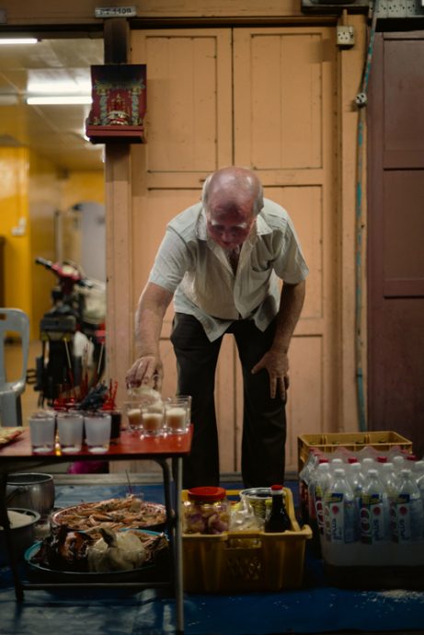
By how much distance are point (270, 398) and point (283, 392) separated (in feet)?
0.21

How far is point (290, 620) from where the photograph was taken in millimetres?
2523

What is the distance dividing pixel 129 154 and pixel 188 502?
7.62ft

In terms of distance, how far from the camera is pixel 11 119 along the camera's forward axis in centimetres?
1084

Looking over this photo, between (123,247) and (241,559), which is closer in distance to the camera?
(241,559)

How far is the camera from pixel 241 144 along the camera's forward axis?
4520 millimetres

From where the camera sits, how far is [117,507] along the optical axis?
135 inches

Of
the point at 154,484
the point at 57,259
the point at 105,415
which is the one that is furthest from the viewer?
the point at 57,259

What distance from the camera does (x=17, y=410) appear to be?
13.7 ft

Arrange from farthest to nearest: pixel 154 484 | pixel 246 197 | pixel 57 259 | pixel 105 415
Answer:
pixel 57 259 → pixel 154 484 → pixel 246 197 → pixel 105 415

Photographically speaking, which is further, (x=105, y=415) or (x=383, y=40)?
(x=383, y=40)

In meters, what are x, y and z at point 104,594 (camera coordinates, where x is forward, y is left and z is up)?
(2.75, 0.39, -1.01)

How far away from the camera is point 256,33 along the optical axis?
4.49 meters

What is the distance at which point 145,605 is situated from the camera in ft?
8.70

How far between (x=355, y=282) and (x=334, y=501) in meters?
1.95

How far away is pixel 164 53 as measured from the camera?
14.8ft

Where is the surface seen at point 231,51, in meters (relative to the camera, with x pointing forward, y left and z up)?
(4.50, -0.12, 1.59)

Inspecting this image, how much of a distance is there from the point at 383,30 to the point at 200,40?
1.11m

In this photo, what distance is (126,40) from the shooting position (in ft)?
14.6

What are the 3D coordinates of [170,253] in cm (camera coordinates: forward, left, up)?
(312, 17, 26)

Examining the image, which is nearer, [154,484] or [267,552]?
[267,552]

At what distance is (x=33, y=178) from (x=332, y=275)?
9.89m

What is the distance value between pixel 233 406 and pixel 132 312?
0.83 m
